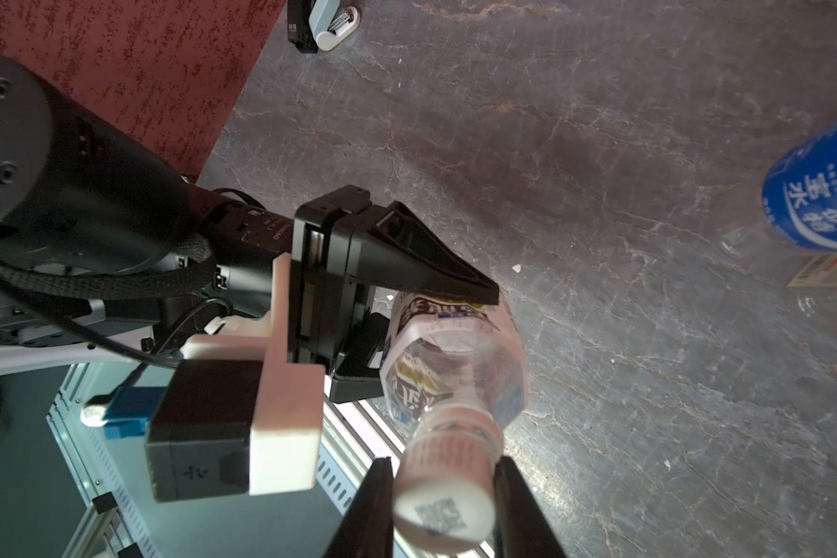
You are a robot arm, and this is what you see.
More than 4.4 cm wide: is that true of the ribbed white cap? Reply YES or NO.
NO
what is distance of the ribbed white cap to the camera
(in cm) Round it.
9
